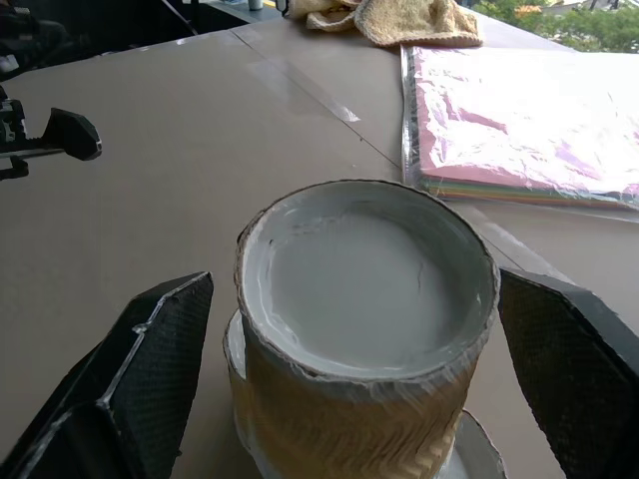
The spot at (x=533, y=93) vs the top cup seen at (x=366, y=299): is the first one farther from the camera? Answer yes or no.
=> Yes.
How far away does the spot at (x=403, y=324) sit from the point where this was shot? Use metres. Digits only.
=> 0.076
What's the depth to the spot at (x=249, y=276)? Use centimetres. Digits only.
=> 8.1
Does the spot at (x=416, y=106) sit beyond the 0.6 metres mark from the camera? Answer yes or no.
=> No.
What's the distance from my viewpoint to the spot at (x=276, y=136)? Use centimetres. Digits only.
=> 39.9
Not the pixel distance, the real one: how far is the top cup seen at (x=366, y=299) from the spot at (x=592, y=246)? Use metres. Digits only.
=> 0.298
